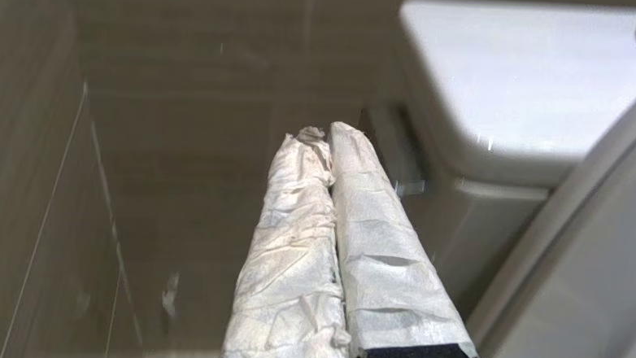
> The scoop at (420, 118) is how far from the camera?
Can't see any scoop.
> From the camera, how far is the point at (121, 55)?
509 mm.
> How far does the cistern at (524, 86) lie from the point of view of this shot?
339 mm.
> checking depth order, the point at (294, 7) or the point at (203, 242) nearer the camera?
The point at (294, 7).
